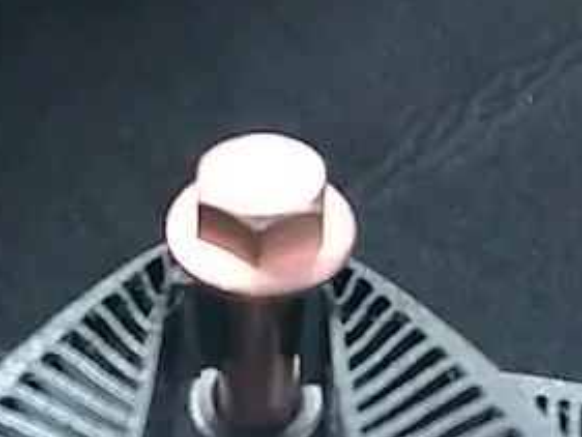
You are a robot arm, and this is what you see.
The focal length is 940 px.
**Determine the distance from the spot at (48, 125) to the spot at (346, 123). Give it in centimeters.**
It's about 11 cm.

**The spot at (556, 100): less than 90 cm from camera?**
yes

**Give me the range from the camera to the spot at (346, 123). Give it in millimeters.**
Its depth is about 341 mm.

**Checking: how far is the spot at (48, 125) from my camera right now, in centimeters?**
The depth is 30 cm.

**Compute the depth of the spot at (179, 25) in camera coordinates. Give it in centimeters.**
Roughly 35 cm from the viewpoint.

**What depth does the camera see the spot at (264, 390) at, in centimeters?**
Looks like 11 cm.

